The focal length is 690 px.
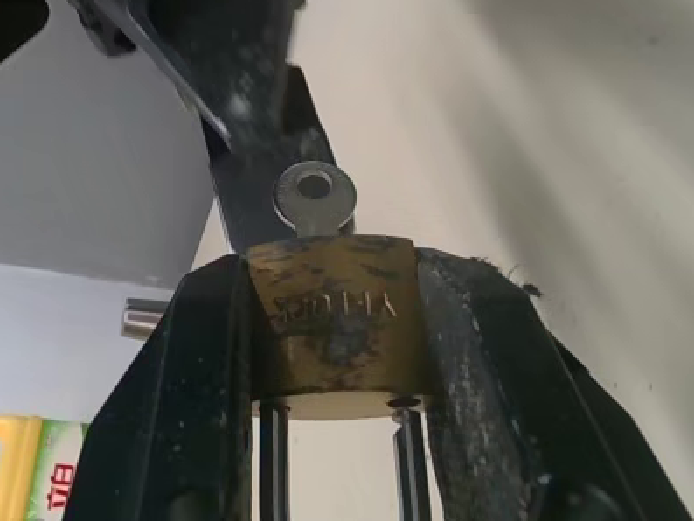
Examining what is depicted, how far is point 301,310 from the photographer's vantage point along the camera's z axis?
8.7 cm

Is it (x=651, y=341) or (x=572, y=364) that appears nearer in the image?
(x=572, y=364)

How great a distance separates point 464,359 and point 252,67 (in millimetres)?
48

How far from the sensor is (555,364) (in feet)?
0.228

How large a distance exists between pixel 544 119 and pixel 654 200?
0.055m

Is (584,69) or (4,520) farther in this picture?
(4,520)

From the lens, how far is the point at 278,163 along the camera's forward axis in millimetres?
105

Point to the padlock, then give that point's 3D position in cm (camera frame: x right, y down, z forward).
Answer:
[333, 320], at (-0.2, 0.7, 8.7)

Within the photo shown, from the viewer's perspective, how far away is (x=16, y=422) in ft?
2.082

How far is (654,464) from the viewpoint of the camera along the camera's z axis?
66 mm

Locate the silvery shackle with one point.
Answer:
[340,518]

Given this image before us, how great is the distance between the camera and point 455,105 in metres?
0.266

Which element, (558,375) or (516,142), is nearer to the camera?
(558,375)

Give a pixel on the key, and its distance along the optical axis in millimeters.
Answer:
(313, 196), 101 millimeters

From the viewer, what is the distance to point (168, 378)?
0.223ft

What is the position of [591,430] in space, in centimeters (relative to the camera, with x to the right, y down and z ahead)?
(2.2, 1.5, 6.5)

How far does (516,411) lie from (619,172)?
127 mm

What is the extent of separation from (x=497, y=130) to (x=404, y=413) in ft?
0.529

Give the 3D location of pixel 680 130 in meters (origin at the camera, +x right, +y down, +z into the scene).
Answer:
(0.074, -0.029, 0.158)

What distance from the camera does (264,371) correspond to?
0.282ft
